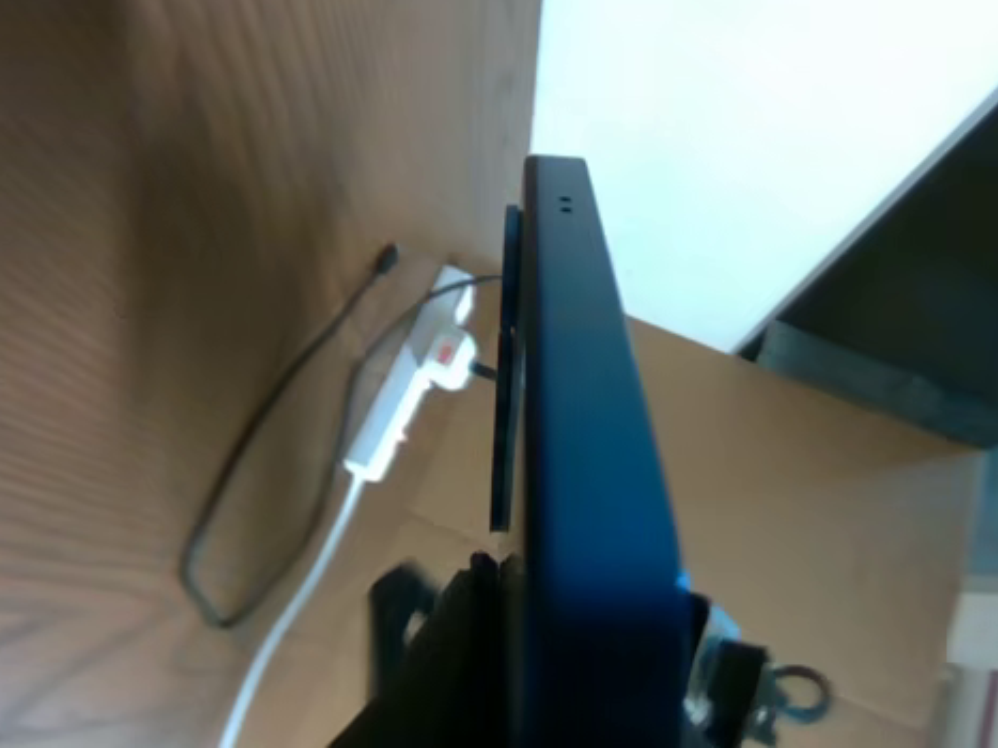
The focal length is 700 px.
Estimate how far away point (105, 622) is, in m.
0.325
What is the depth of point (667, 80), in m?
0.623
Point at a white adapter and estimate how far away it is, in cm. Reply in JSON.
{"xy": [434, 360], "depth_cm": 61.3}
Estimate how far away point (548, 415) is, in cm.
7.5
